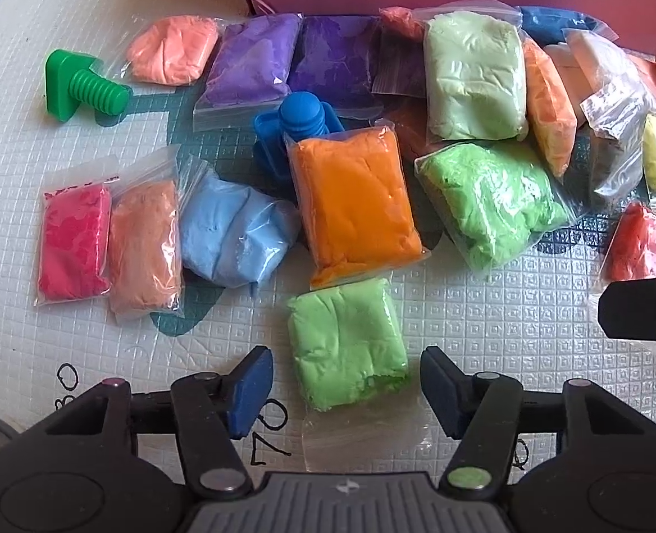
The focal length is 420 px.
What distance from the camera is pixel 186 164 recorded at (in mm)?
182

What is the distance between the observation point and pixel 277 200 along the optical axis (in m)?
0.163

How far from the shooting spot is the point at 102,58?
20.6 cm

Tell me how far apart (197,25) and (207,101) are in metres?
0.054

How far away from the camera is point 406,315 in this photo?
169 millimetres

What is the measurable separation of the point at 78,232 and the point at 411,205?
14.7 centimetres

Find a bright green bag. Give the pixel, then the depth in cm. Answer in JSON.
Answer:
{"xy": [490, 201], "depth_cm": 15.4}

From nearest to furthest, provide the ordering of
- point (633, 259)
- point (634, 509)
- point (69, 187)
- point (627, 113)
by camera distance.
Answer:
1. point (634, 509)
2. point (627, 113)
3. point (633, 259)
4. point (69, 187)

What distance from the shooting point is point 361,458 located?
0.157 m

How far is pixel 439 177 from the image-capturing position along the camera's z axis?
0.154 metres

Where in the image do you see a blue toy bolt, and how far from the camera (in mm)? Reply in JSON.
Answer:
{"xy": [293, 128], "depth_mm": 142}

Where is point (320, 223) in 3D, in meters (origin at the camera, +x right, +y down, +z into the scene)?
(-0.003, -0.015, 0.150)

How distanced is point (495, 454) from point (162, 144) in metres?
0.192

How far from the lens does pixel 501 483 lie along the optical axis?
59 mm

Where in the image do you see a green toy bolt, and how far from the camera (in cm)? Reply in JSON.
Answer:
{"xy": [80, 86], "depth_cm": 18.0}

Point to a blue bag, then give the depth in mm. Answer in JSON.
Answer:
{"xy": [231, 235], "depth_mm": 163}

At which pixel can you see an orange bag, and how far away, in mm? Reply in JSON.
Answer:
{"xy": [357, 204], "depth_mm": 148}

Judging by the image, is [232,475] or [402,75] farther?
[402,75]

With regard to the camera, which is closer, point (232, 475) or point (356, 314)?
point (232, 475)

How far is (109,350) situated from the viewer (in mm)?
170

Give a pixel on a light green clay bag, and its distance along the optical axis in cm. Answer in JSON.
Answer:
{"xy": [347, 341], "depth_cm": 15.6}

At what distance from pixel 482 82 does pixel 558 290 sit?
0.318 ft

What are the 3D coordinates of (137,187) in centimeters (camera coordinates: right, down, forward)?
(-8.4, -3.4, 17.1)
